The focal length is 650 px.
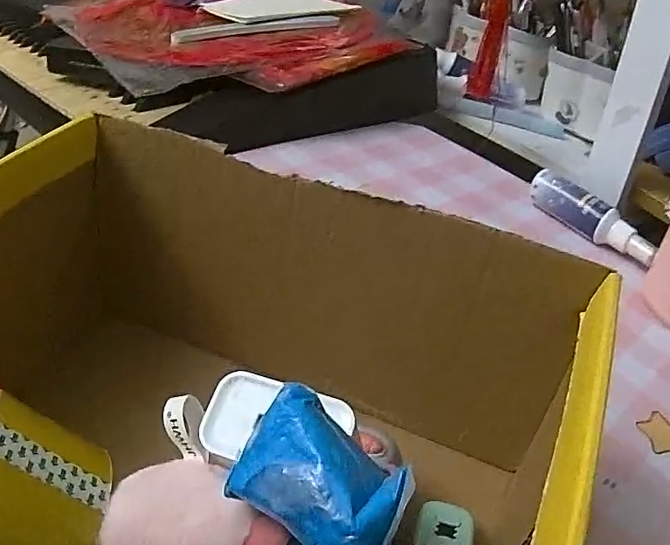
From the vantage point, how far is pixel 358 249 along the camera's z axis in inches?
10.20

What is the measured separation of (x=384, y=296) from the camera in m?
0.263

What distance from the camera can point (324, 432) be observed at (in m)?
0.139

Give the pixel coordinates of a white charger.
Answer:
(235, 422)

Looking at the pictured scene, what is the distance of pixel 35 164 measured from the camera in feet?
0.831

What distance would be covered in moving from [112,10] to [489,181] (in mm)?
455

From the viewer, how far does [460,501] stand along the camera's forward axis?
26.7 centimetres

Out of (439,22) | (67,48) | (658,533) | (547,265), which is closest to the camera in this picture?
(547,265)

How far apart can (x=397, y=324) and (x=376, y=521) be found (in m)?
0.145

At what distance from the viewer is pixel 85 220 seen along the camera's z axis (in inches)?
11.67

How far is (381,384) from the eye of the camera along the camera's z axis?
0.938 feet

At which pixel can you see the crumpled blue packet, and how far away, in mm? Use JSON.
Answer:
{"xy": [318, 487], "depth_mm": 131}

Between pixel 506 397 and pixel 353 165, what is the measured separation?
0.317 meters

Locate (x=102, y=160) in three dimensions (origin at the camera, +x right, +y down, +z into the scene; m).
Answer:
(-0.107, -0.055, 0.288)

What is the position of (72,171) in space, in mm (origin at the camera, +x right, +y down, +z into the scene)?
(-117, -49, 277)

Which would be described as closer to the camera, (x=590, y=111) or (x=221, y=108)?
(x=221, y=108)

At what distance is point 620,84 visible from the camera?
0.474 m

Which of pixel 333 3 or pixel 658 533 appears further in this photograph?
pixel 333 3

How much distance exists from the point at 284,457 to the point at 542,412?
0.516ft
